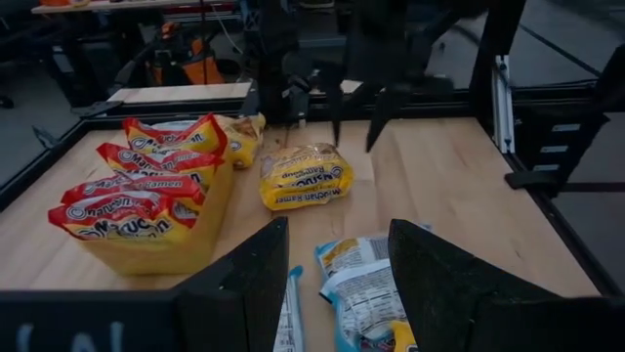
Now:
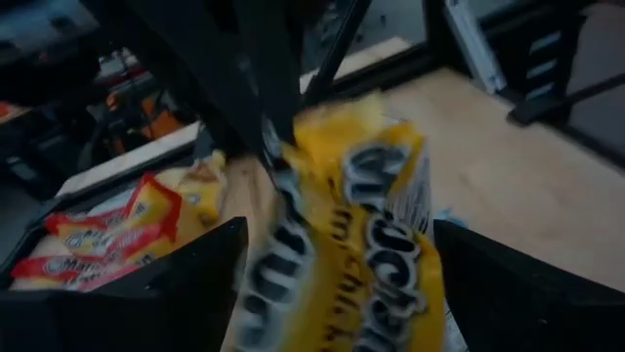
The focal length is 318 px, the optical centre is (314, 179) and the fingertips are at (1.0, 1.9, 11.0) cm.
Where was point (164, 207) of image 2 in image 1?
[214, 144]
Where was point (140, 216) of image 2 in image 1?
[194, 143]
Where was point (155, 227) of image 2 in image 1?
[205, 156]
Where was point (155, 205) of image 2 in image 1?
[209, 140]
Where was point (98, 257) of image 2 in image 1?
[156, 161]
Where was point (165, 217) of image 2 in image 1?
[213, 152]
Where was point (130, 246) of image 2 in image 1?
[184, 163]
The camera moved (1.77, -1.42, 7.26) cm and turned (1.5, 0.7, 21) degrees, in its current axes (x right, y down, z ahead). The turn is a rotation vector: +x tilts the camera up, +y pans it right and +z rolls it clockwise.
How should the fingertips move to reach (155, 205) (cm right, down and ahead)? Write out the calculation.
Match in image 1: (209, 140)
Lens distortion: small
Without the rotation = (209, 140) rotated by (-1.5, -0.7, -21) degrees = (199, 189)
Parallax in x = 199 - 155 = 44 px
Pixels from centre = 199 - 314 = -115 px
Depth = (focal length * move right - pixels from centre * move ahead) / parallax = (318 * 1.77 - (-115) * 7.26) / 44 = (562.86 - (-834.9)) / 44 = 1397.76 / 44 = 31.8 cm
Right of the camera ~ -16.1 cm
Down from the camera ~ 2.7 cm
From the fingertips = (right, down, depth) - fingertips = (-16.1, 2.7, 31.8) - (1.0, 1.9, 11.0) = (-17.1, 0.8, 20.8) cm
Would closing now pinch that exact spot? no
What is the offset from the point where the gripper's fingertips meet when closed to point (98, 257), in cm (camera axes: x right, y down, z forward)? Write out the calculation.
Match in image 1: (156, 161)
Lens distortion: small
Without the rotation = (156, 161) rotated by (-1.5, -0.7, -21) degrees = (157, 228)
Parallax in x = 157 - 98 = 59 px
Pixels from centre = 157 - 314 = -157 px
Depth = (focal length * move right - pixels from centre * move ahead) / parallax = (318 * 1.77 - (-157) * 7.26) / 59 = (562.86 - (-1139.82)) / 59 = 1702.68 / 59 = 28.9 cm
Right of the camera ~ -20.0 cm
Down from the camera ~ 7.2 cm
From the fingertips = (right, down, depth) - fingertips = (-20.0, 7.2, 28.9) - (1.0, 1.9, 11.0) = (-21.0, 5.3, 17.9) cm
Would closing now pinch that exact spot? no
